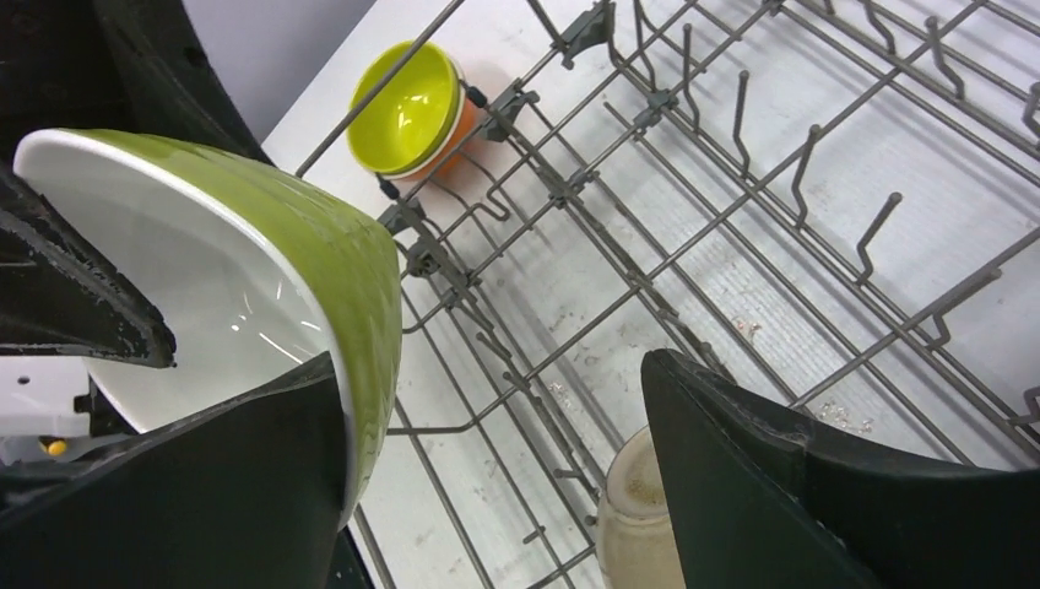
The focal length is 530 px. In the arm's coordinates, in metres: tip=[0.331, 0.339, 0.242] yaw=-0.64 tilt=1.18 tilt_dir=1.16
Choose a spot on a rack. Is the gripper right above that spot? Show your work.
Rack: at (705, 199)
Spot straight below the gripper: (505, 358)
Error right in the image ≈ 0.032 m
Error up in the image ≈ 0.125 m
Image right, in the arm's axes = (cos(yaw), sin(yaw)) = (cos(-0.64), sin(-0.64)) = (0.802, -0.597)
Image up, in the arm's axes = (-sin(yaw), cos(yaw)) = (0.597, 0.802)
Move = error right × image right + error up × image up = 0.032 × (0.802, -0.597) + 0.125 × (0.597, 0.802) = (0.100, 0.081) m
New position = tip + move = (0.331, 0.339) + (0.100, 0.081) = (0.431, 0.420) m
Length of the move = √(0.100² + 0.081²) = 0.129 m
Lined up (within 0.02 m)? 0.129 ≥ 0.02, so no
